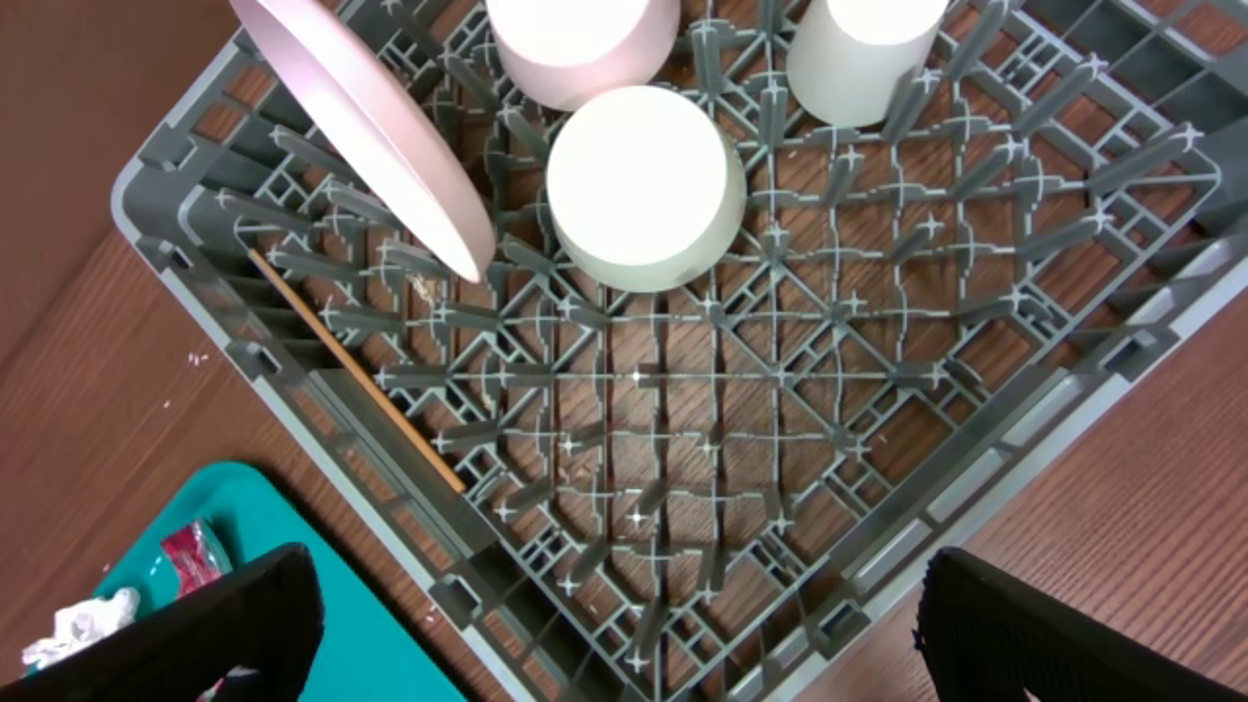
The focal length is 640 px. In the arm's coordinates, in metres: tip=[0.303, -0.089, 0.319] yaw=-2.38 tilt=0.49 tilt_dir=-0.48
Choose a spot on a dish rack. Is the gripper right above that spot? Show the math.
Dish rack: pixel (726, 441)
Going straight down, the gripper lands at: (704, 418)
Error right in the picture ≈ 0.015 m
Error up in the picture ≈ -0.015 m
Picture right, in the arm's axes = (cos(yaw), sin(yaw)) = (cos(-2.38), sin(-2.38)) = (-0.724, -0.690)
Picture up, in the arm's axes = (-sin(yaw), cos(yaw)) = (0.690, -0.724)
Move = error right × picture right + error up × picture up = 0.015 × (-0.724, -0.690) + (-0.015) × (0.690, -0.724) = (-0.021, 0.001) m
New position = tip + move = (0.303, -0.089) + (-0.021, 0.001) = (0.282, -0.088) m
Length of the move = √((-0.021)² + 0.001²) = 0.021 m
Lined up (within 0.02 m)? 0.021 ≥ 0.02, so no
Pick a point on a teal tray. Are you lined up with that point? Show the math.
Teal tray: pixel (371, 665)
Going straight down, the gripper lands at: (704, 418)
Error right in the picture ≈ -0.237 m
Error up in the picture ≈ -0.185 m
Picture right, in the arm's axes = (cos(yaw), sin(yaw)) = (cos(-2.38), sin(-2.38)) = (-0.724, -0.690)
Picture up, in the arm's axes = (-sin(yaw), cos(yaw)) = (0.690, -0.724)
Move = error right × picture right + error up × picture up = -0.237 × (-0.724, -0.690) + (-0.185) × (0.690, -0.724) = (0.044, 0.297) m
New position = tip + move = (0.303, -0.089) + (0.044, 0.297) = (0.347, 0.208) m
Length of the move = √(0.044² + 0.297²) = 0.300 m
Lined up (within 0.02 m)? 0.300 ≥ 0.02, so no
